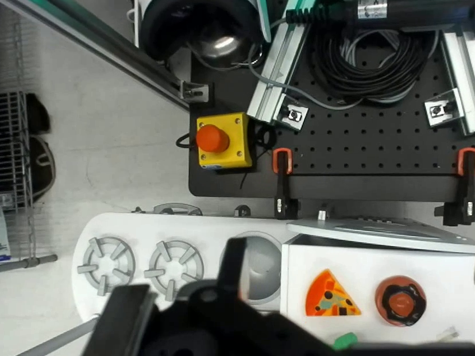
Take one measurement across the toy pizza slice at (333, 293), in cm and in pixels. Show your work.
Real size ~ 5.2 cm
Endpoints: (333, 275), (333, 316)
Apparent size = 316 - 275 = 41 px
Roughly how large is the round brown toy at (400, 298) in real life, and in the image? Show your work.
Real size ~ 5.9 cm
Endpoints: (400, 275), (400, 325)
Apparent size = 325 - 275 = 50 px
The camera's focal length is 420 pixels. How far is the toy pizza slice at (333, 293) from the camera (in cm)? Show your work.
Depth = focal length * real size / apparent size = 420 * 5.2 / 41 = 53.3 cm
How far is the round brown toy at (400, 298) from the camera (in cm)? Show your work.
Depth = focal length * real size / apparent size = 420 * 5.9 / 50 = 49.6 cm
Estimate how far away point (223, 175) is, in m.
0.680
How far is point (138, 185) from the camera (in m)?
1.506
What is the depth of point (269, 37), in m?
0.557
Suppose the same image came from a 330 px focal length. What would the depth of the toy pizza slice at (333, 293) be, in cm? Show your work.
Depth = focal length * real size / apparent size = 330 * 5.2 / 41 = 41.9 cm
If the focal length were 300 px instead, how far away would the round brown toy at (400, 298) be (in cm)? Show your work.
Depth = focal length * real size / apparent size = 300 * 5.9 / 50 = 35.4 cm
